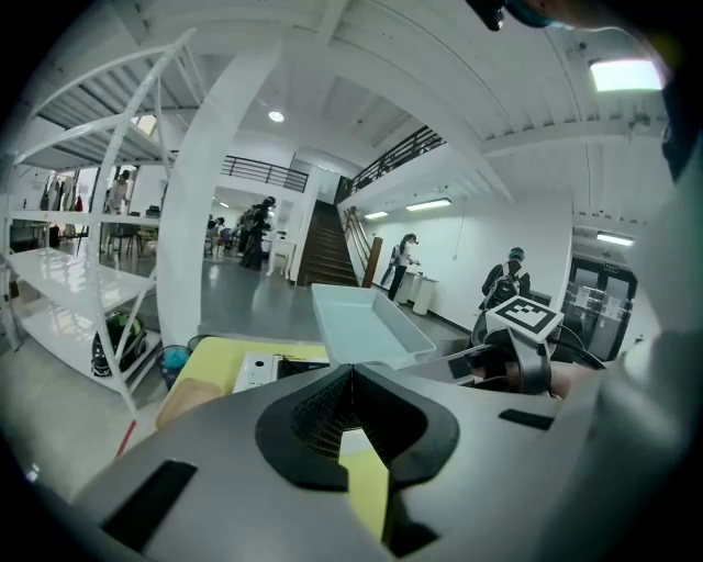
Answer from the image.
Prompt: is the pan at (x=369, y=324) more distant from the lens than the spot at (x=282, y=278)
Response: no

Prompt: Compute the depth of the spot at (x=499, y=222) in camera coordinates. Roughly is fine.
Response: about 218 cm

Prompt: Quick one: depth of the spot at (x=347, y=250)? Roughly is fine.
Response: about 448 cm

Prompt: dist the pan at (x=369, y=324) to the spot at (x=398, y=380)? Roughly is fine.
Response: about 24 cm

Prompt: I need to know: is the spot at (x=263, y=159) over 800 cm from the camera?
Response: no

